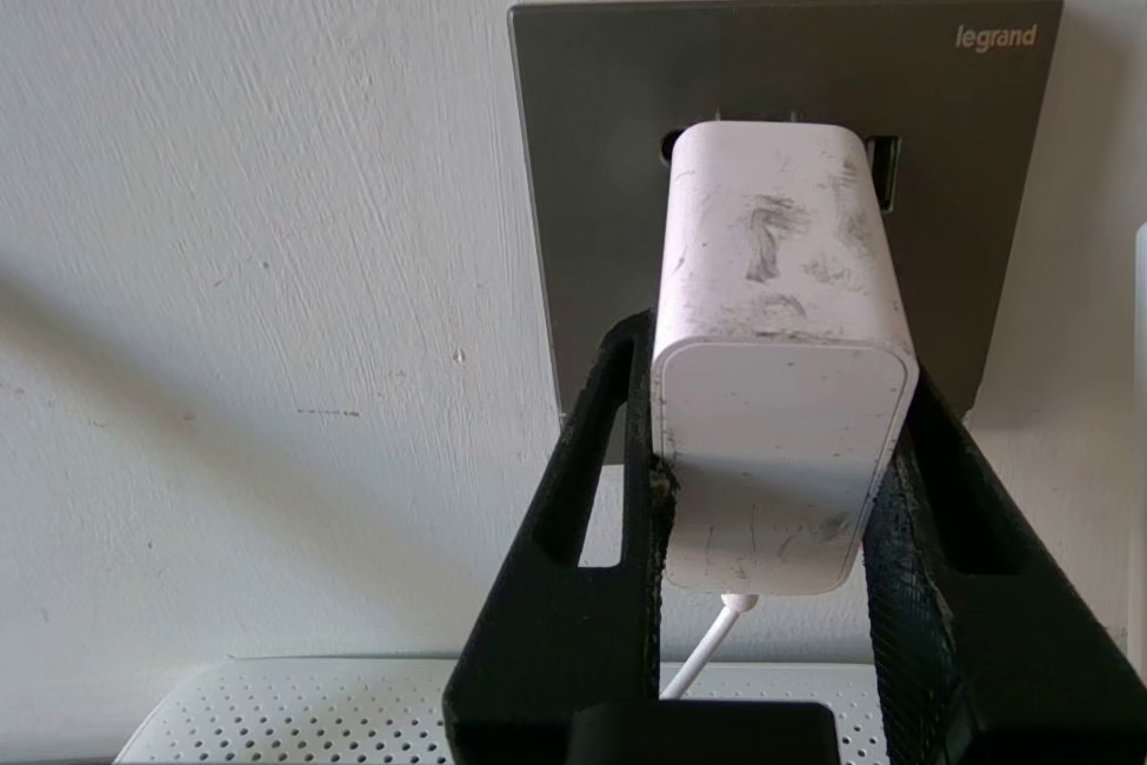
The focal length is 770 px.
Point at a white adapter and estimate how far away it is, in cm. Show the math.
Location: (782, 376)
Opposite edges: (653, 353), (916, 364)
Size in pixels = √((916 - 653)² + (364 - 353)²) = 263 px
Physical size ≈ 3.0 cm
Distance from the camera = focal length × physical size / size in pixels = 770 × 3.0 / 263 = 8.8 cm
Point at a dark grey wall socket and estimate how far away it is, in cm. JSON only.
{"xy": [913, 70], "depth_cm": 12.2}
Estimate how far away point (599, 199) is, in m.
0.131
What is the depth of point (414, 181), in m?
0.137
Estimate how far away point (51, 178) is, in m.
0.135
